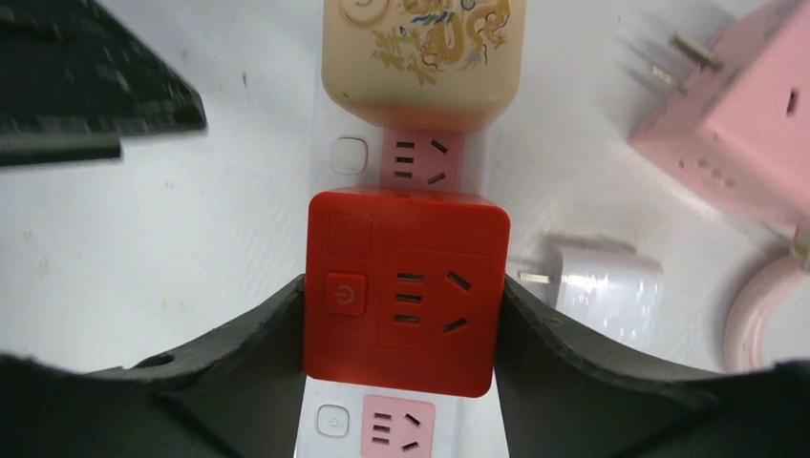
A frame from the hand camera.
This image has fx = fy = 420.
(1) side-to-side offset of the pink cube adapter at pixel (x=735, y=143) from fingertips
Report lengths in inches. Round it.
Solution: 4 right
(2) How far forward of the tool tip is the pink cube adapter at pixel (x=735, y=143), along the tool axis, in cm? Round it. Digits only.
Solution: 2
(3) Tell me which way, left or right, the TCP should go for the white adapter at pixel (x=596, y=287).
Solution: right
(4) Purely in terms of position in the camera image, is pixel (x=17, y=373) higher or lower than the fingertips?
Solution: lower
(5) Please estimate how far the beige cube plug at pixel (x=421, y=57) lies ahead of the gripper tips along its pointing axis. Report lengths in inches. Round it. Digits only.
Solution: 1
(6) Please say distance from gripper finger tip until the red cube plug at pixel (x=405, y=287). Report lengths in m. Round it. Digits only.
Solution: 0.03
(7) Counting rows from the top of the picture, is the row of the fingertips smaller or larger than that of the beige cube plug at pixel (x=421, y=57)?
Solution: larger
